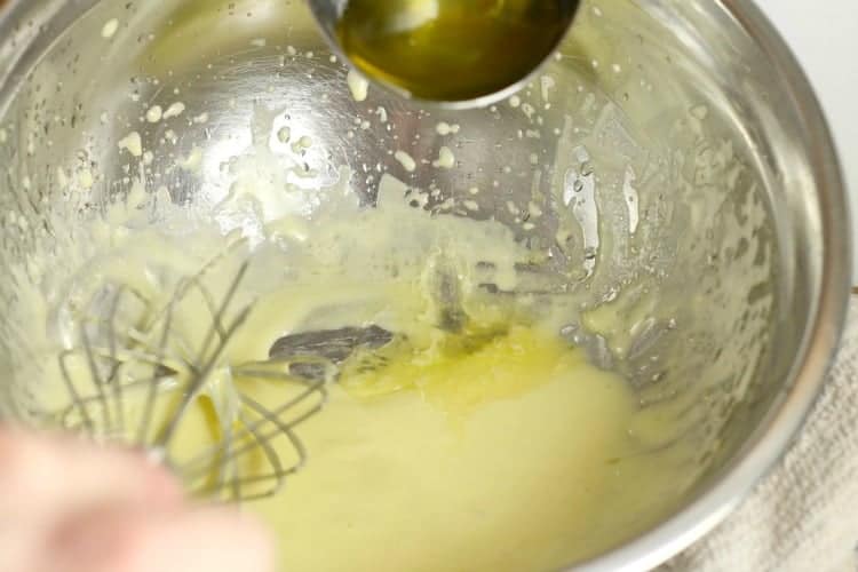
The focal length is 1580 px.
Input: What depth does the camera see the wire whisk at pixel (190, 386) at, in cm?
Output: 40.9 cm.
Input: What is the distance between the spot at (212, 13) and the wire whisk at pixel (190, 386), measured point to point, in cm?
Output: 9.6 cm.
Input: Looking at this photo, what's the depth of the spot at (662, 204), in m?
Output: 0.403 m.
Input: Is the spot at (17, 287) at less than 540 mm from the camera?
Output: Yes.
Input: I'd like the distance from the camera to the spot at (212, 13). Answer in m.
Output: 0.402 m.
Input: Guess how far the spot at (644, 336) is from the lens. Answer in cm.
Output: 41.0 cm.
